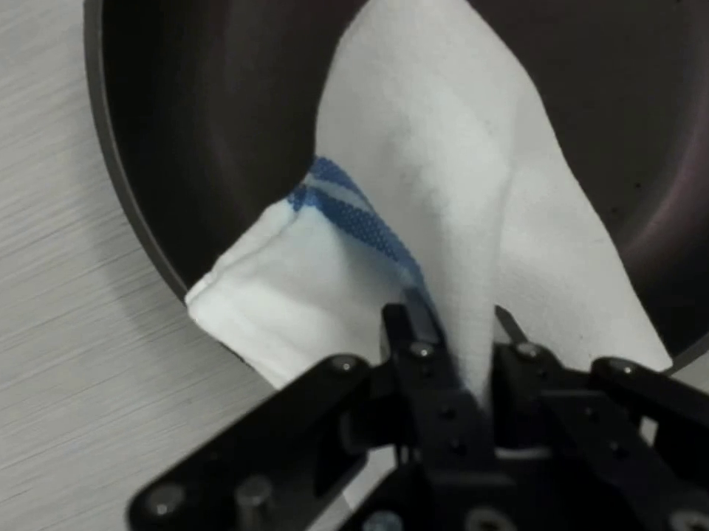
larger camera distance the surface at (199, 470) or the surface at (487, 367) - The surface at (487, 367).
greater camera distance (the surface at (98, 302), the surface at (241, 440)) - The surface at (98, 302).
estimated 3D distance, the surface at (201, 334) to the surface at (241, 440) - 20.3 centimeters.
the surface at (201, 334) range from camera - 28.7 centimeters.
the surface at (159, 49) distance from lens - 23.3 centimeters.
